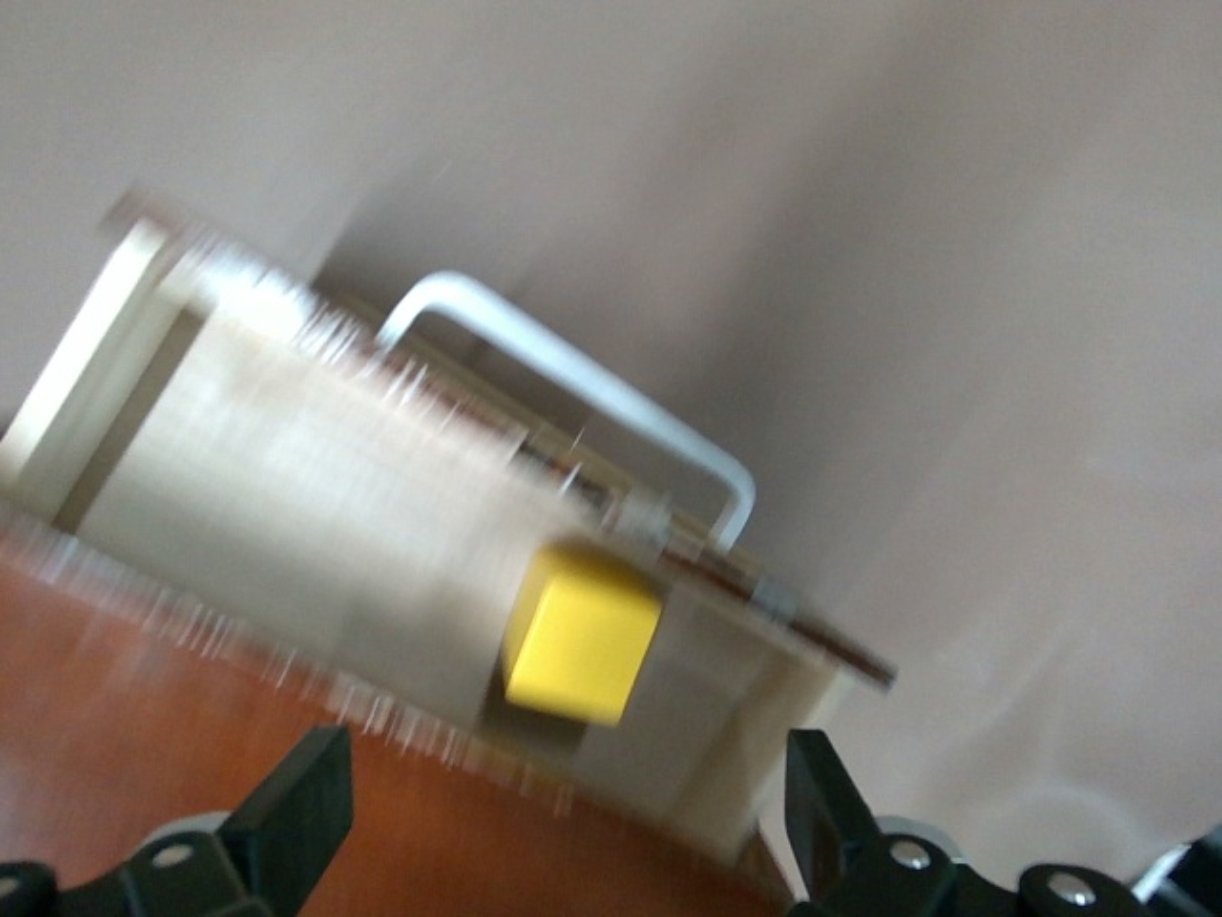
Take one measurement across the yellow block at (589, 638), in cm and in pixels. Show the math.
Actual size ≈ 6.0 cm
Opposite edges: (514, 610), (644, 660)
Apparent size = √((644 - 514)² + (660 - 610)²) = 139 px
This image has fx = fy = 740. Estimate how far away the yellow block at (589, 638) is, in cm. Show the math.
Depth = focal length × actual size / apparent size = 740 × 6.0 / 139 = 31.9 cm
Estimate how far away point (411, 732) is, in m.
0.25
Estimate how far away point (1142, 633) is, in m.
0.56
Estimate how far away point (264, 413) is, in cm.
31.2
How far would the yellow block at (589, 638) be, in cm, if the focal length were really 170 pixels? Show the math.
Depth = focal length × actual size / apparent size = 170 × 6.0 / 139 = 7.3 cm
